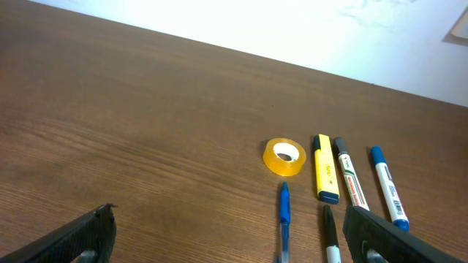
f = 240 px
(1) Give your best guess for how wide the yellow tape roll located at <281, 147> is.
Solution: 5.2 centimetres
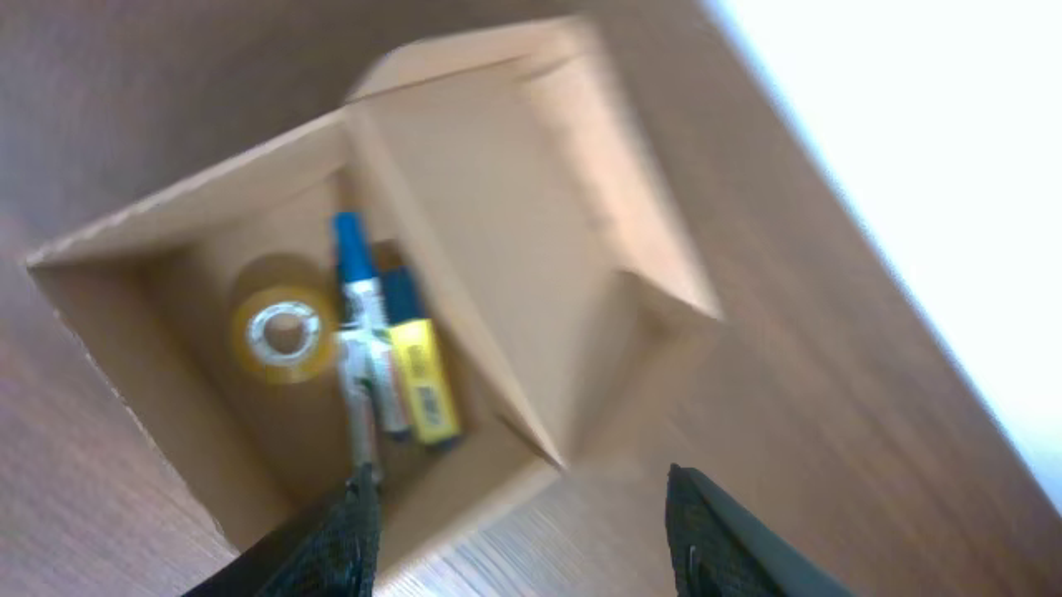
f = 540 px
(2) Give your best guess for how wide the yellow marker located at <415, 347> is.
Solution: 2.5 centimetres
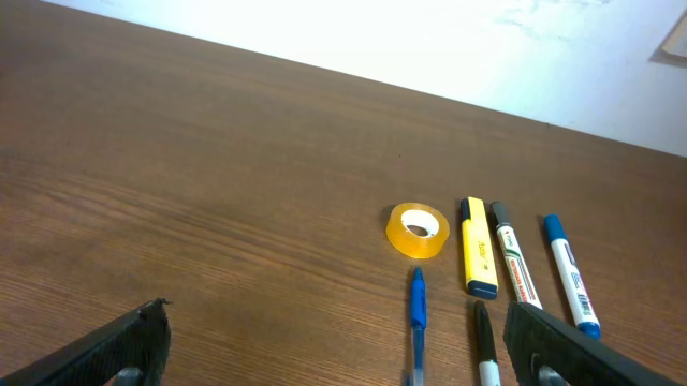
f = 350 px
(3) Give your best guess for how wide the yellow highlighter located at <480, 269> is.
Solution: 2.6 centimetres
